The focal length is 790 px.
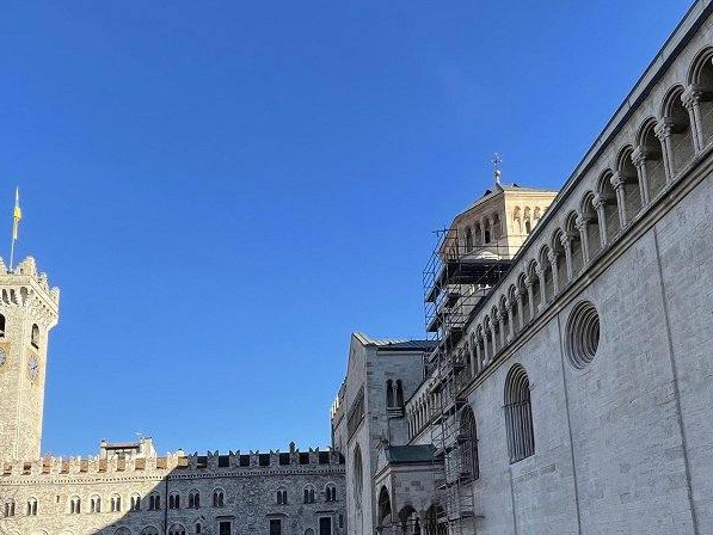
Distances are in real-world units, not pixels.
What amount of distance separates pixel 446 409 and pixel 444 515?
521 cm

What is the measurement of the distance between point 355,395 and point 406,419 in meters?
7.97

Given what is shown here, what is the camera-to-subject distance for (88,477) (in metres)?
74.1

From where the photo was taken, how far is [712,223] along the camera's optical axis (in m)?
13.9

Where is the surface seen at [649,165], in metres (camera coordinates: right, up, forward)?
(6.21, 2.17, 16.80)

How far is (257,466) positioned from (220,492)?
4197 millimetres

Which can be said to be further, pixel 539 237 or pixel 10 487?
pixel 10 487

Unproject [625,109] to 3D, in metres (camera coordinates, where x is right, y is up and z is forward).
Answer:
(6.01, 3.54, 17.72)

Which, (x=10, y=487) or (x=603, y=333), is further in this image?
(x=10, y=487)

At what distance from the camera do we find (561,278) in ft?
71.1

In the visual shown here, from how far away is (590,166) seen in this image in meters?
19.6

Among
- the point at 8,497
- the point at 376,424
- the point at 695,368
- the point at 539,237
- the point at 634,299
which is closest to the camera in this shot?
the point at 695,368

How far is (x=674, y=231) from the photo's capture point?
50.0ft

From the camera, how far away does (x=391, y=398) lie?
4607 cm

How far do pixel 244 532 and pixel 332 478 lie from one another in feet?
31.3

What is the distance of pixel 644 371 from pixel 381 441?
2328 centimetres

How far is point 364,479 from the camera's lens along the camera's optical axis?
47423 millimetres

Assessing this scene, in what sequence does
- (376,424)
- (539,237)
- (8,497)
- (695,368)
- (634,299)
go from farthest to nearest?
1. (8,497)
2. (376,424)
3. (539,237)
4. (634,299)
5. (695,368)

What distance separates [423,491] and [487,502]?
24.4ft

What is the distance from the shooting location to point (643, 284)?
16545 millimetres

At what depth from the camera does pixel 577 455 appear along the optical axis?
19.9 m

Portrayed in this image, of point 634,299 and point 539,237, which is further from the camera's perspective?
point 539,237

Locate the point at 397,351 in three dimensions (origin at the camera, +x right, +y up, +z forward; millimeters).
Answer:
(2398, -4963, 46660)
